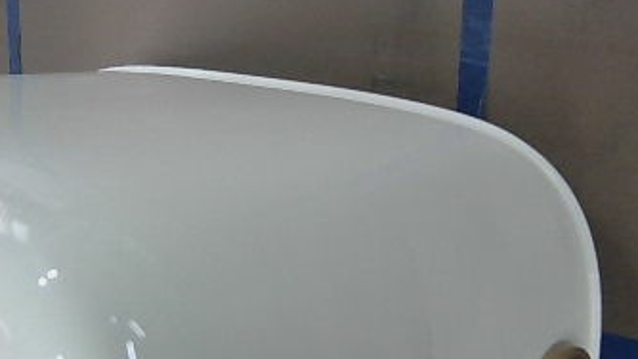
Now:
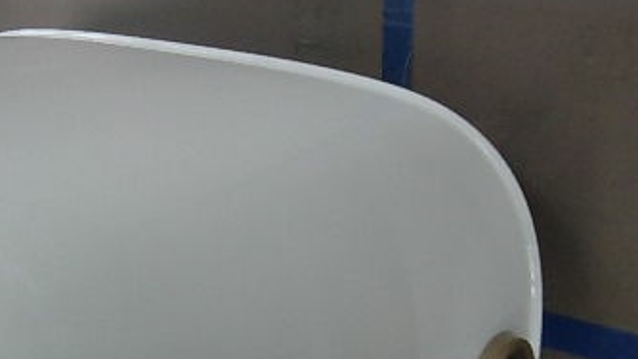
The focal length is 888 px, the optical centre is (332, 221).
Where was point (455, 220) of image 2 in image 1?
[537, 242]
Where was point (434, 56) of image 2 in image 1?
[508, 91]
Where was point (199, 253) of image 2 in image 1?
[325, 260]
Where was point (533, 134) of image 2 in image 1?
[604, 166]
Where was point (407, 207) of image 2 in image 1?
[497, 228]
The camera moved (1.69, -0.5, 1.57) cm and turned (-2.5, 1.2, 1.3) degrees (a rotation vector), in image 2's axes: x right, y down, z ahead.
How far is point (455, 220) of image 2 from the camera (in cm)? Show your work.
In image 1: (537, 242)
Lens distortion: small
Without the rotation = (537, 242) rotated by (2.5, -1.2, -1.3) degrees = (517, 199)
Parallax in x = 517 - 455 = 62 px
Pixels from centre = 517 - 332 = 185 px
Depth = (focal length * move right - pixels from centre * move ahead) / parallax = (888 * 1.69 - 185 * 1.57) / 62 = (1500.72 - 290.45) / 62 = 1210.27 / 62 = 19.5 cm
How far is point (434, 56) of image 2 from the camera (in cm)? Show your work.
In image 1: (508, 91)
Lens distortion: small
Without the rotation = (508, 91) rotated by (2.5, -1.2, -1.3) degrees = (487, 48)
Parallax in x = 487 - 434 = 53 px
Pixels from centre = 487 - 332 = 155 px
Depth = (focal length * move right - pixels from centre * move ahead) / parallax = (888 * 1.69 - 155 * 1.57) / 53 = (1500.72 - 243.35) / 53 = 1257.37 / 53 = 23.7 cm
